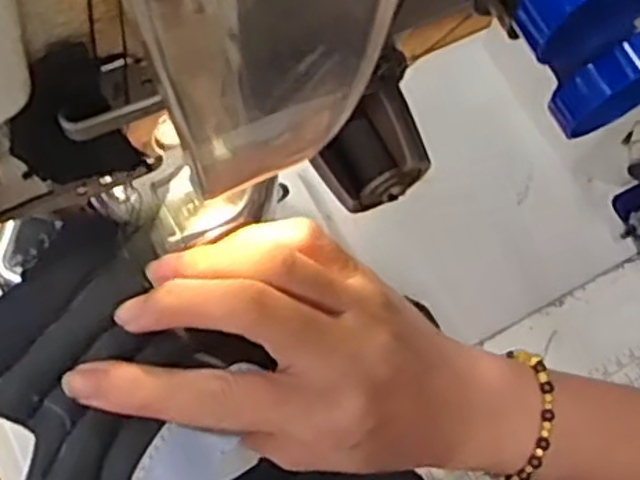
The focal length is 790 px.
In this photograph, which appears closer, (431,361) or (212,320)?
(212,320)

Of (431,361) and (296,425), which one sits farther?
(431,361)

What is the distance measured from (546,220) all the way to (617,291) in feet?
0.202

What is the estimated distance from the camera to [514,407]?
0.305 m

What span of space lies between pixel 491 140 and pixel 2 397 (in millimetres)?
352

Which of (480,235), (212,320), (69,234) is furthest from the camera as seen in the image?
(480,235)

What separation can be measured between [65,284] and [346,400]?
97 mm

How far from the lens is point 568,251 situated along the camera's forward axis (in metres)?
0.496

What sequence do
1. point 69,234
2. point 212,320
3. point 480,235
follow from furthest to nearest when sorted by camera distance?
point 480,235 > point 69,234 > point 212,320

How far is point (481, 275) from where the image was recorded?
49.3 cm

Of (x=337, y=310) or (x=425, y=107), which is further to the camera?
(x=425, y=107)

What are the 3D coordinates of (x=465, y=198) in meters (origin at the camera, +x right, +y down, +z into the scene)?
(0.092, -0.026, 0.497)

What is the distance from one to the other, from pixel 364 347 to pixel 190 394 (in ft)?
0.177

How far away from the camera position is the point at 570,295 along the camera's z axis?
19.06 inches

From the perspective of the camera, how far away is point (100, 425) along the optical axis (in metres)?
0.251

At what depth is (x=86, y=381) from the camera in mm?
248

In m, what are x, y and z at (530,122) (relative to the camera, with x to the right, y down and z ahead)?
(0.140, -0.078, 0.518)

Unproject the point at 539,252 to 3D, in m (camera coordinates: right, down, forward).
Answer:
(0.139, 0.008, 0.496)

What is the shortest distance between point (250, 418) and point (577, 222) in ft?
1.065

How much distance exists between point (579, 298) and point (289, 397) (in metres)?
0.295

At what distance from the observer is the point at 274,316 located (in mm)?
231

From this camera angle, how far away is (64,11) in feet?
0.386

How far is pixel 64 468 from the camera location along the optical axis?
0.804 ft
